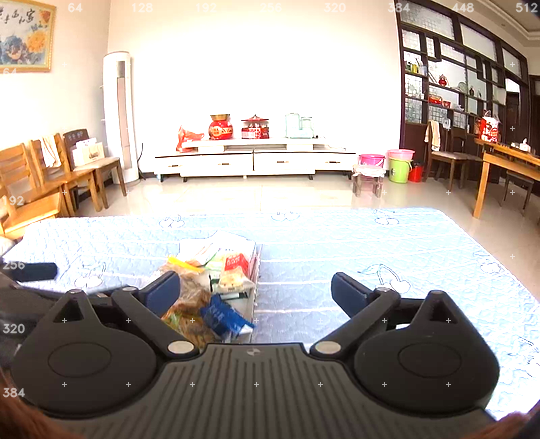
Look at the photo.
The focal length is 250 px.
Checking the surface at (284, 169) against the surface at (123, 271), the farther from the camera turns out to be the surface at (284, 169).
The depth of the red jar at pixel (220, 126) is 2.51 m.
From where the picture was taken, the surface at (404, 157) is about 2.35 m away.
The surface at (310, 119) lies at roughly 2.47 m from the camera.
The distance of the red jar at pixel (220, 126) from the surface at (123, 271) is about 2.34 m.
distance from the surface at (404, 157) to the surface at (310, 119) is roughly 1.10 m
